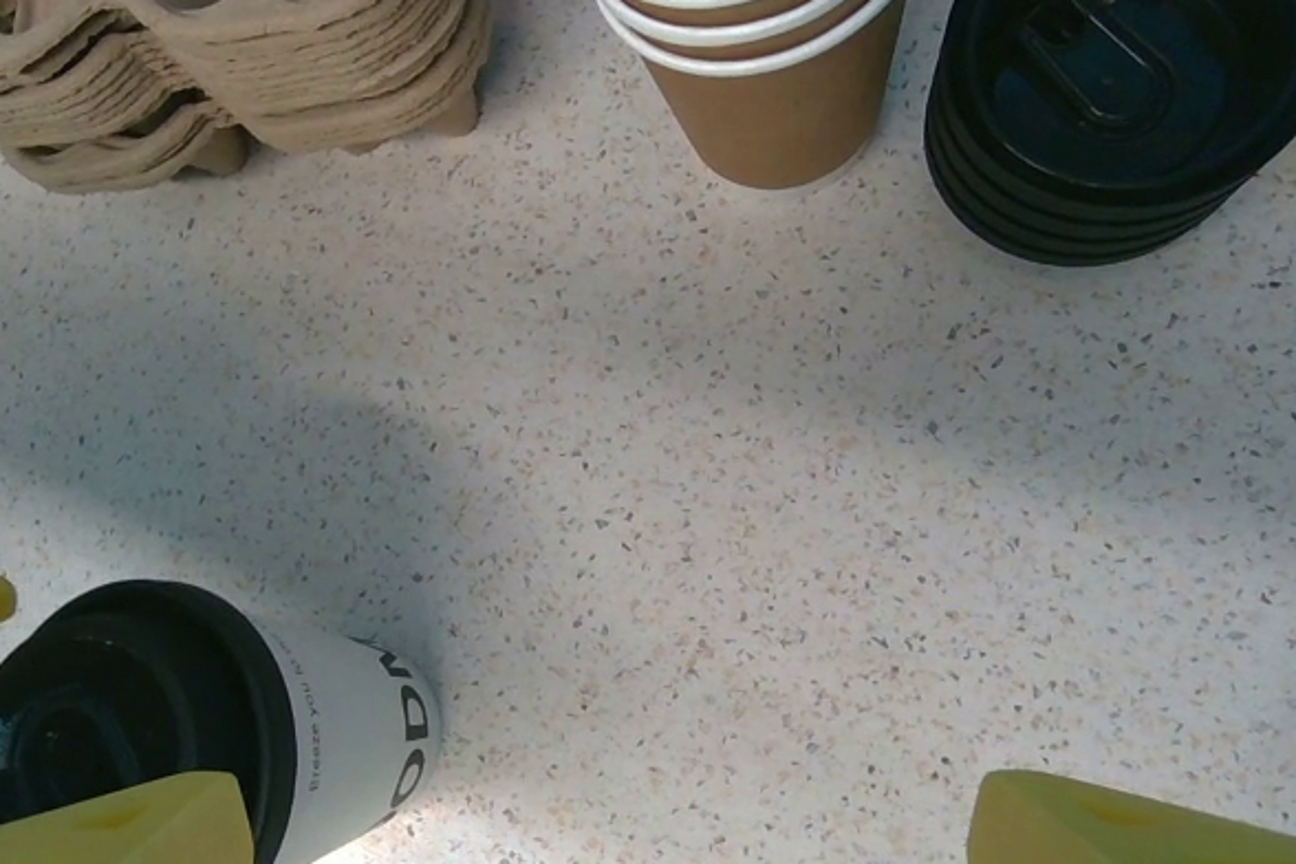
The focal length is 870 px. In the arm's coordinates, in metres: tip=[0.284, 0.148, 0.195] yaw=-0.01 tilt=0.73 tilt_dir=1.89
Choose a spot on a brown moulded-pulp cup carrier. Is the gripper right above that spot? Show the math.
Brown moulded-pulp cup carrier: at (195, 56)
Where the gripper would land: (771, 730)
Error right in the picture ≈ -0.156 m
Error up in the picture ≈ 0.205 m
Picture right, in the arm's axes = (cos(yaw), sin(yaw)) = (cos(-0.01), sin(-0.01)) = (1.000, -0.010)
Picture up, in the arm's axes = (-sin(yaw), cos(yaw)) = (0.010, 1.000)
Move = error right × picture right + error up × picture up = -0.156 × (1.000, -0.010) + 0.205 × (0.010, 1.000) = (-0.154, 0.207) m
Target = tip + move = (0.284, 0.148) + (-0.154, 0.207) = (0.130, 0.355) m
Distance to move = √((-0.154)² + 0.207²) = 0.258 m
Lined up (within 0.02 m)? 0.258 ≥ 0.02, so no
